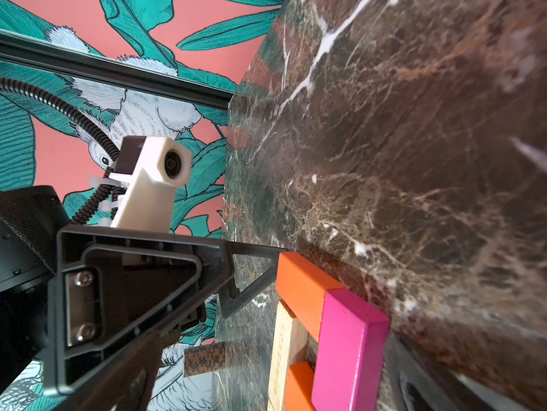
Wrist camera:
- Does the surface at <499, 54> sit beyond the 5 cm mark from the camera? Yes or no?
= yes
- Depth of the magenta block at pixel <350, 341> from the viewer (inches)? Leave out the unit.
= 3.9
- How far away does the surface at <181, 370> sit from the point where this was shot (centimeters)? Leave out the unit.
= 51.7
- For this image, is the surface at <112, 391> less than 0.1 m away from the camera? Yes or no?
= yes
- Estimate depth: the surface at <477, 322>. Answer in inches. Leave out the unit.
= 2.8
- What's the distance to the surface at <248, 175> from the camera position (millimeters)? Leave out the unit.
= 319
